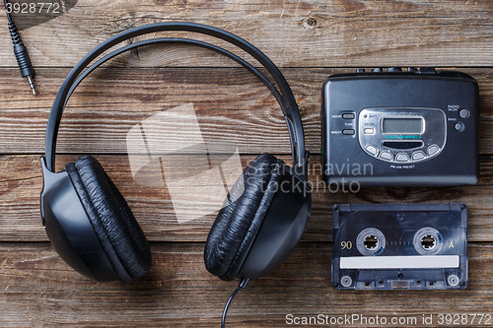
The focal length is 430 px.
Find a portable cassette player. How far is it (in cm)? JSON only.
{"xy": [400, 127], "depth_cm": 33.2}
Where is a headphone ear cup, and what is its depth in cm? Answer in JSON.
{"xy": [110, 219], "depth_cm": 28.8}
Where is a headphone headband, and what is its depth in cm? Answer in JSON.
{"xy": [192, 28], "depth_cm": 31.1}
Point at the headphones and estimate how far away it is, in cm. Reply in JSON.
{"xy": [236, 225], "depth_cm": 28.1}
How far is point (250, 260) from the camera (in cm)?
28.3
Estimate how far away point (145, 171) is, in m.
0.36
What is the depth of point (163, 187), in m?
0.36
